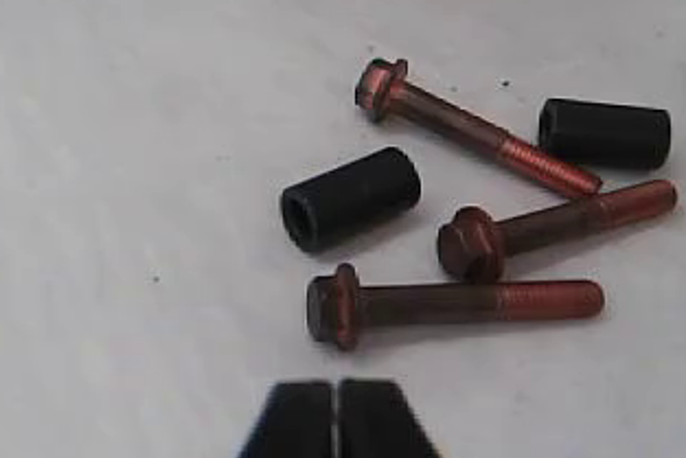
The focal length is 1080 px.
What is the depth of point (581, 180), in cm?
29.3
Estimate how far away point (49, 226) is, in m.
0.273
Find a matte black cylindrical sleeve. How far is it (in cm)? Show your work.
Position in the image: (371, 191)
Opposite edges: (286, 225), (416, 173)
Size in pixels = √((416 - 286)² + (225 - 173)²) = 140 px
Real size ≈ 3.7 cm
Distance from the camera = focal length · real size / size in pixels = 1080 · 3.7 / 140 = 28.5 cm
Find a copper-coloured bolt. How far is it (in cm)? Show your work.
Position in the image: (386, 93)
Opposite edges: (364, 75), (561, 194)
Size in pixels = √((561 - 364)² + (194 - 75)²) = 230 px
Real size ≈ 6.4 cm
Distance from the camera = focal length · real size / size in pixels = 1080 · 6.4 / 230 = 30.1 cm
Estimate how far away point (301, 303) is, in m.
0.264
